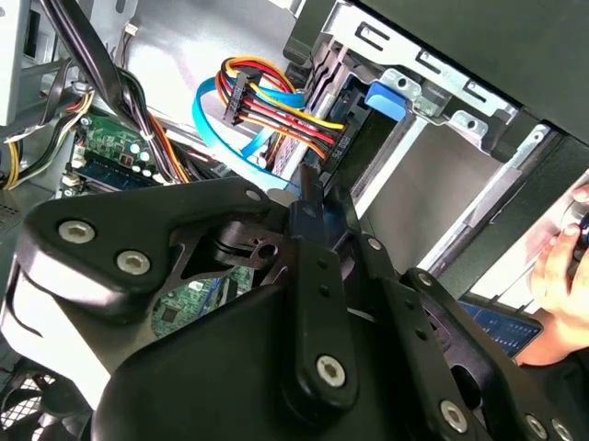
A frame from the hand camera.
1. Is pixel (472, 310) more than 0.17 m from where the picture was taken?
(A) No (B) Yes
B
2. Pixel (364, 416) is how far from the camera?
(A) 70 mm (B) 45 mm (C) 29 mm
A
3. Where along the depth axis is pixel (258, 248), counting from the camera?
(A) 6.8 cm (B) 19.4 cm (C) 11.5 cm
C
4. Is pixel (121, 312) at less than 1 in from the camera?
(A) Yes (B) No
B
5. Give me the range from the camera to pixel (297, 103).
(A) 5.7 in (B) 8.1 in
B
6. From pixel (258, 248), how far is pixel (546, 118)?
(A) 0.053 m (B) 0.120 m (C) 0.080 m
B
